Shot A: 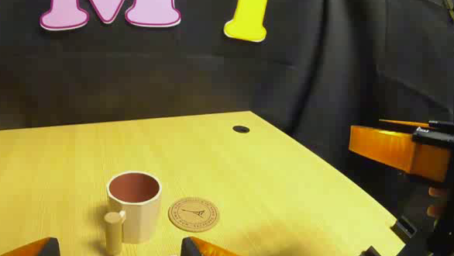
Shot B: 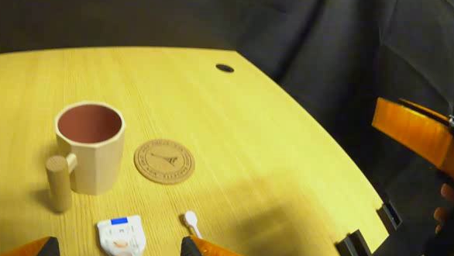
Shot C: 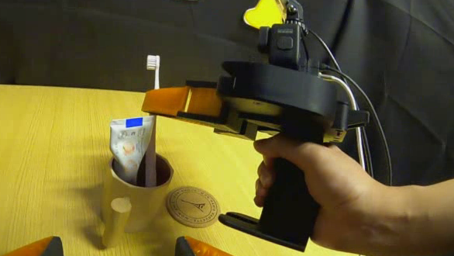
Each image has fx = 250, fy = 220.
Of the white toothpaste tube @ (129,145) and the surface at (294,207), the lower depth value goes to the surface at (294,207).
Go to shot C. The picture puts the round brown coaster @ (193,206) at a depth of 37.6 cm.
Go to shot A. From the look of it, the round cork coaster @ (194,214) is 40.1 cm from the camera.
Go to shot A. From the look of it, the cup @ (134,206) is 27.9 cm from the camera.
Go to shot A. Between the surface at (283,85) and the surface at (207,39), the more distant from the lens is the surface at (283,85).
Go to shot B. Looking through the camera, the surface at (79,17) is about 44.7 cm away.
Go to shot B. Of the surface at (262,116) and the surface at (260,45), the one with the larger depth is the surface at (260,45).
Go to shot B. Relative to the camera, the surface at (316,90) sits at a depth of 92.5 cm.
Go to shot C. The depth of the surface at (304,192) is 19.3 cm.
